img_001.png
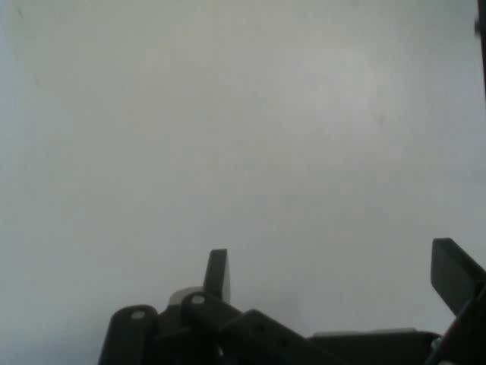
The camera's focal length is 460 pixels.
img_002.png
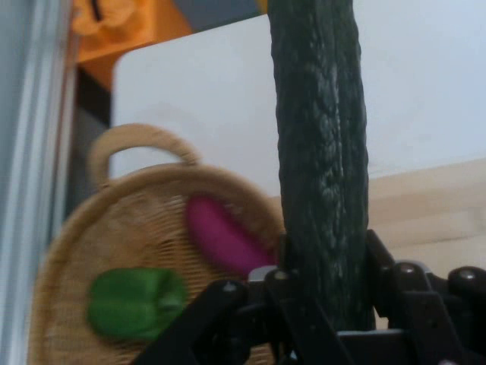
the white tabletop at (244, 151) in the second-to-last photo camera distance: 324 mm.
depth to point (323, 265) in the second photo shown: 153 mm.
